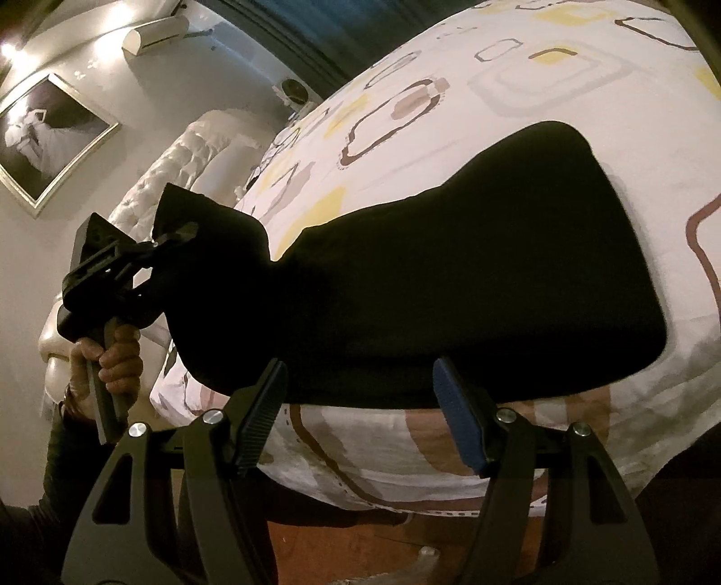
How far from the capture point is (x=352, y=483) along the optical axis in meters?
0.248

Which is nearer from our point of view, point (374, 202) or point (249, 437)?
point (249, 437)

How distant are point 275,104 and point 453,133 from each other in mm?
2615

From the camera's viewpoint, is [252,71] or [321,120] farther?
[252,71]

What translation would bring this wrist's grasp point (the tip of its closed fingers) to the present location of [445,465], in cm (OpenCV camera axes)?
(5.9, 8.9, 3.4)

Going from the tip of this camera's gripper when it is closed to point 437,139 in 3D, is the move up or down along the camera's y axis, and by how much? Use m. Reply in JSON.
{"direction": "up", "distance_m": 0.237}

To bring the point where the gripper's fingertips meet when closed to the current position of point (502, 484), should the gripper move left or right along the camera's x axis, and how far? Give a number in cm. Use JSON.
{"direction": "right", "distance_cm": 3.2}

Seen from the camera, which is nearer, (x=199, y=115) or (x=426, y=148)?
(x=426, y=148)

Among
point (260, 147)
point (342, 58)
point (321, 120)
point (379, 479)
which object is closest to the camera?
point (379, 479)

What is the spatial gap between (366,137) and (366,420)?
501 mm

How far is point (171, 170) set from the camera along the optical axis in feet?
3.707

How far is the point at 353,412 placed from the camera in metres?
0.206

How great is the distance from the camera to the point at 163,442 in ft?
0.206

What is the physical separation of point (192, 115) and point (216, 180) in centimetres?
94.5

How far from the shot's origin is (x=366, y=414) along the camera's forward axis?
7.78 inches

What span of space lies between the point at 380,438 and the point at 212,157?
5.483ft

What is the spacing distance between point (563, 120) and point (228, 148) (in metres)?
1.697

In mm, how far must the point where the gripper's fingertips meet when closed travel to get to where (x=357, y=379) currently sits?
77

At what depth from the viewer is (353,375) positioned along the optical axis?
0.666 ft

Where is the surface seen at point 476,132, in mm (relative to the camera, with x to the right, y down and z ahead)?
(136, -187, 268)

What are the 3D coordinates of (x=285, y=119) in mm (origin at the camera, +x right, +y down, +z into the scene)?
(-698, -1577, 2122)

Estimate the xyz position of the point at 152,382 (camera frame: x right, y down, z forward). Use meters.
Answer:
(-0.734, 0.321, 0.734)

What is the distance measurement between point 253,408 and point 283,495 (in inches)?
17.39

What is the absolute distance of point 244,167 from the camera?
136.4 centimetres

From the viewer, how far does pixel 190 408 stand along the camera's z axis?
504 mm

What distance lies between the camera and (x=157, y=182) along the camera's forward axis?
1.060 m

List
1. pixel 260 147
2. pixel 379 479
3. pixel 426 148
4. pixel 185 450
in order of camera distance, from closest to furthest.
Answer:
pixel 185 450 → pixel 379 479 → pixel 426 148 → pixel 260 147
